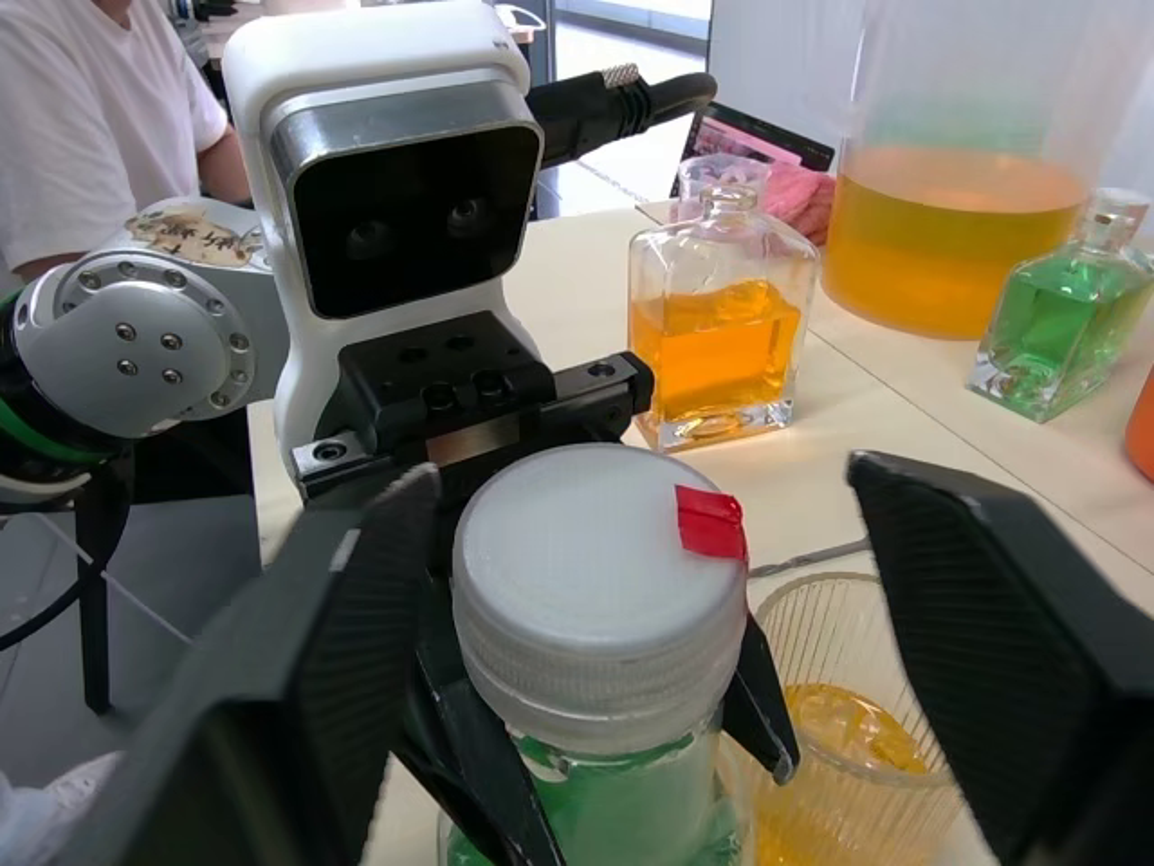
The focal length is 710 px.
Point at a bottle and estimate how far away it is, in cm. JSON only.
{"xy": [1071, 305], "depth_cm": 40.5}
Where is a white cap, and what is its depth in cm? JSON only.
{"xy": [599, 632], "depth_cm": 8.8}
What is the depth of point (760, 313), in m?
0.402
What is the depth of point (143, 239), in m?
0.213
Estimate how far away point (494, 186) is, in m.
0.118
